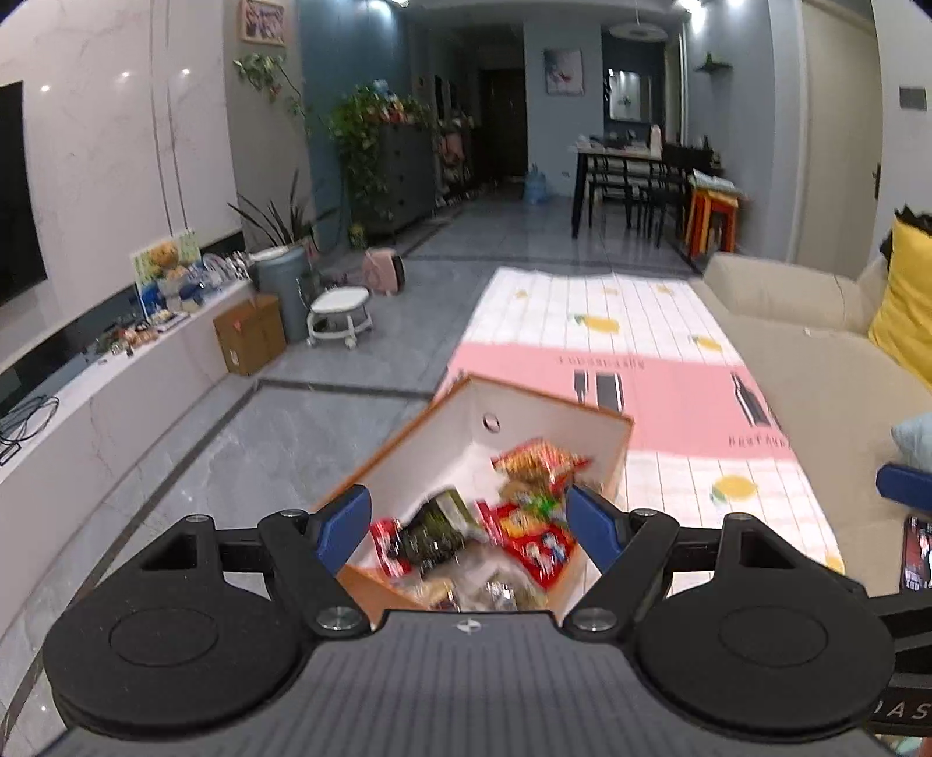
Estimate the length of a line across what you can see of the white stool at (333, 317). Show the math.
Actual span ≈ 25.4 cm
Edges: (307, 317), (371, 317)
Apparent span = 371 - 307 = 64 px
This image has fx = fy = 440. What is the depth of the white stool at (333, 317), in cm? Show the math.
Depth = focal length * actual span / apparent span = 440 * 25.4 / 64 = 174.6 cm
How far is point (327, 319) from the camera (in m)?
1.625
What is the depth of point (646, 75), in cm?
354.7
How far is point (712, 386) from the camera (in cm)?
61.7
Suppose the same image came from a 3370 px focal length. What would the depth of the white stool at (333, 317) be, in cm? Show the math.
Depth = focal length * actual span / apparent span = 3370 * 25.4 / 64 = 1337.5 cm
